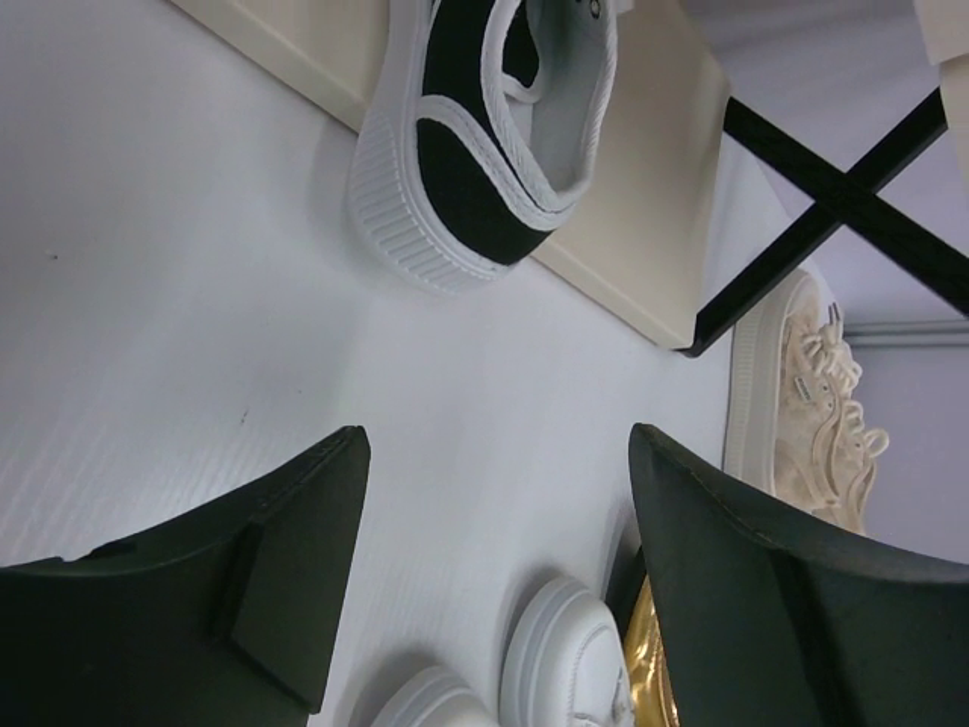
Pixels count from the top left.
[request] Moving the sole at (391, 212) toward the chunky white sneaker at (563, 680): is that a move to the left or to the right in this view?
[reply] Right.
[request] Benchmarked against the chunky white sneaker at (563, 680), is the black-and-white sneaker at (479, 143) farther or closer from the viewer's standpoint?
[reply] Closer.
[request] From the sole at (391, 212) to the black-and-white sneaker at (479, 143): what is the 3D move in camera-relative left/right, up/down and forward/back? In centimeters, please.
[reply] Right 3.4 centimeters, up 1.7 centimeters and back 2.5 centimeters.
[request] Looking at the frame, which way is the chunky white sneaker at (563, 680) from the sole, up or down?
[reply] Down.
